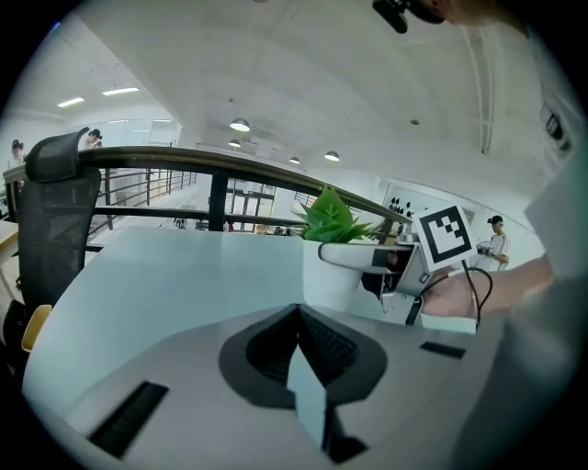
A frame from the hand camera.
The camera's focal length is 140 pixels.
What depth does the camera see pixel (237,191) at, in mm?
approximately 7201 mm
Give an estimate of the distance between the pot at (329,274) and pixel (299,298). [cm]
approximately 12.5 cm
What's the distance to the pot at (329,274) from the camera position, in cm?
approximately 18.5 cm
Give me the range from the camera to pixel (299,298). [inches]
approximately 10.9 in
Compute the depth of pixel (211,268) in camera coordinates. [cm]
approximately 28.4 cm
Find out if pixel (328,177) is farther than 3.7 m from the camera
yes
